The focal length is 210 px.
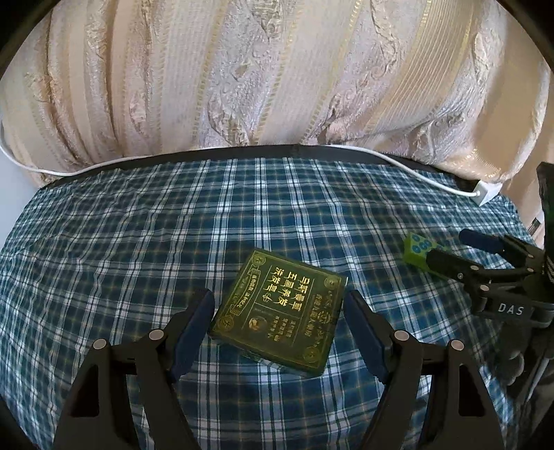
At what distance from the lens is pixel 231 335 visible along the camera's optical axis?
0.10 meters

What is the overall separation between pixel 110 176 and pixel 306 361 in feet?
1.15

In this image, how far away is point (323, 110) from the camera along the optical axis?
26.1cm

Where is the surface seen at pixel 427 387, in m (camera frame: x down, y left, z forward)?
(0.114, -0.111, 0.098)

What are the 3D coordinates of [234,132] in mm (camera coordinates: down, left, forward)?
(-157, 67, 295)

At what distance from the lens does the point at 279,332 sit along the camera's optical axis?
10.2cm

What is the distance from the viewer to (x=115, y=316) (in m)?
0.12

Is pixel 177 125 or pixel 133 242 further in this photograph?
pixel 177 125

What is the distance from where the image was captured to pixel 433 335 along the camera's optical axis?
0.418 ft

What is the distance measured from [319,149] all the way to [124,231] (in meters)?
0.29

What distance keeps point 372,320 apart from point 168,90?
1.072ft

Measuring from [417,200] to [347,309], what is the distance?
23.1 cm

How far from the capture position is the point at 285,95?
0.819ft

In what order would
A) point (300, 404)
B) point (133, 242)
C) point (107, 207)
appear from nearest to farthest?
1. point (300, 404)
2. point (133, 242)
3. point (107, 207)

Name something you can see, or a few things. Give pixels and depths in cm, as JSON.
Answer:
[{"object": "blue plaid cloth", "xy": [139, 242], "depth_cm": 17.4}, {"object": "cream patterned curtain", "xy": [277, 69], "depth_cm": 22.0}, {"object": "dark green box", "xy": [280, 313], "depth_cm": 10.9}]

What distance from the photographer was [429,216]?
0.23m

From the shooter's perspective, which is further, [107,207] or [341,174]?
[341,174]

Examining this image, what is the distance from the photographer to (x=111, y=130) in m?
0.23
